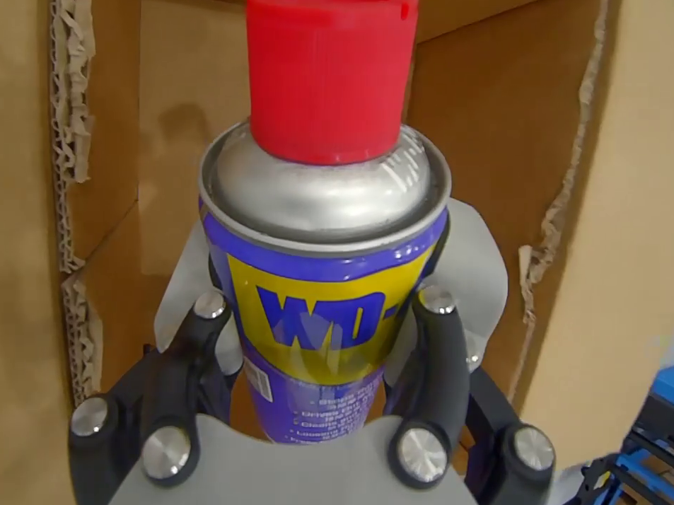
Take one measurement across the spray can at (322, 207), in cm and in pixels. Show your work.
Physical size ≈ 6.1 cm
Opposite edges: (205, 230), (450, 184)
Apparent size = sqrt((450 - 205)^2 + (230 - 184)^2) = 249 px
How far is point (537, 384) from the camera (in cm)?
19.4
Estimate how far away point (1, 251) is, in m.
0.093
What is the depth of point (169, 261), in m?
0.264
